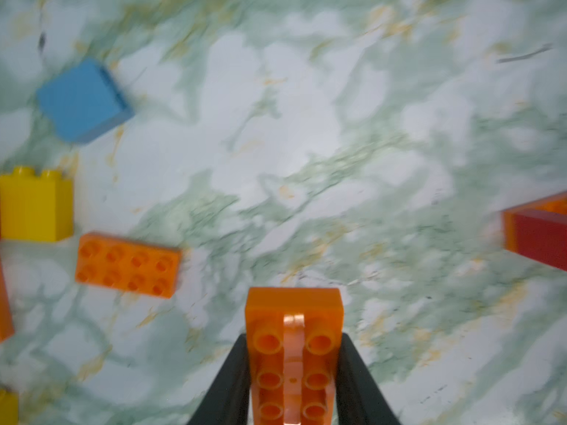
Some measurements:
1. Would it be false to say the small orange brick seen at x=123, y=265 is to the right of the large yellow brick seen at x=35, y=198 from the camera's view?
no
2. If a divider were set up midway between the small orange brick seen at x=123, y=265 and the large yellow brick seen at x=35, y=198, which compartment would the small orange brick seen at x=123, y=265 end up in, from the camera's view: right or left?
right
3. If you read the image row by row starting at the top edge, which of the small orange brick seen at x=123, y=265 or the large yellow brick seen at x=35, y=198 comes up first?
the large yellow brick
